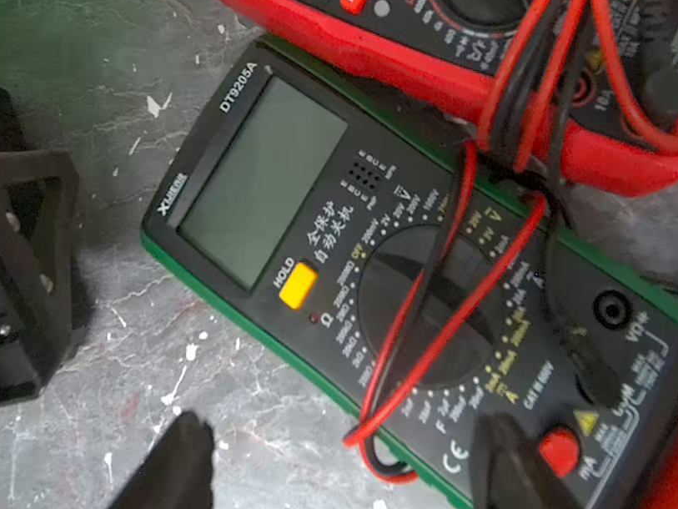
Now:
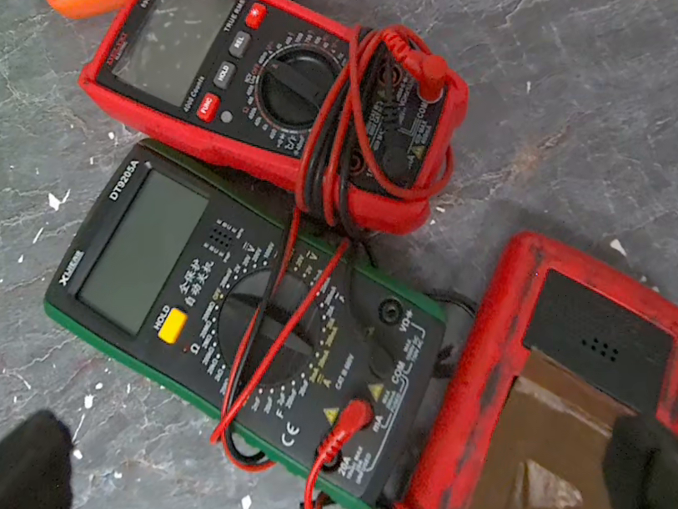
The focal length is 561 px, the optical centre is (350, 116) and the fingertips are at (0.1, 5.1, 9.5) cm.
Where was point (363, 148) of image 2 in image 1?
[607, 65]
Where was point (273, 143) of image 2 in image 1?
[449, 49]
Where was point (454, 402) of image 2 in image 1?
out of view
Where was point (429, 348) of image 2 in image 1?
[671, 372]
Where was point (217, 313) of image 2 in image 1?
[357, 277]
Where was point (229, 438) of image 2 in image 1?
[369, 442]
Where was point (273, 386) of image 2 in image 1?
[433, 388]
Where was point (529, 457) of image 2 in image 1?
out of view
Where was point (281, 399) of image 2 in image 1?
[443, 407]
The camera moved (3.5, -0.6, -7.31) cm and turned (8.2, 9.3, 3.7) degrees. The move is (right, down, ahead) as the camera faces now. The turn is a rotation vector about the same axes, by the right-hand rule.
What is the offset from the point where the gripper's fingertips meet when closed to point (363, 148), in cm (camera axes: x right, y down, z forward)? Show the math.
Same point in image 1: (607, 65)
Lens distortion: small
Corrected for the turn = (607, 65) rotated by (-8.2, -9.3, -3.7) degrees = (502, 134)
Shift in x = 502 - 363 = 139 px
Pixels from centre = 502 - 350 = 152 px
Depth = (focal length * move right - pixels from centre * move ahead) / shift = (561 * 3.5 - 152 * (-7.31)) / 139 = (1963.5 - (-1111.12)) / 139 = 3074.62 / 139 = 22.1 cm
Right of the camera ~ 0.5 cm
Down from the camera ~ 1.1 cm
Offset = (right, down, depth) - fingertips = (0.5, 1.1, 22.1) - (0.1, 5.1, 9.5) = (0.4, -4.0, 12.6) cm
Is that point where the fingertips would close? no
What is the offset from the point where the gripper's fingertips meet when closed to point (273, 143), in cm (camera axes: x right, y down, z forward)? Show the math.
Same point in image 1: (449, 49)
Lens distortion: small
Corrected for the turn = (449, 49) rotated by (-8.2, -9.3, -3.7) degrees = (355, 127)
Shift in x = 355 - 273 = 82 px
Pixels from centre = 355 - 350 = 5 px
Depth = (focal length * move right - pixels from centre * move ahead) / shift = (561 * 3.5 - 5 * (-7.31)) / 82 = (1963.5 - (-36.55)) / 82 = 2000.05 / 82 = 24.4 cm
Right of the camera = (x - centre x) * depth / focal length = (273 - 350) * 24.4 / 561 = -3.3 cm
Down from the camera = (y - centre y) * depth / focal length = (143 - 116) * 24.4 / 561 = 1.2 cm
Offset = (right, down, depth) - fingertips = (-3.3, 1.2, 24.4) - (0.1, 5.1, 9.5) = (-3.4, -3.9, 14.9) cm
Is that point where the fingertips would close? no
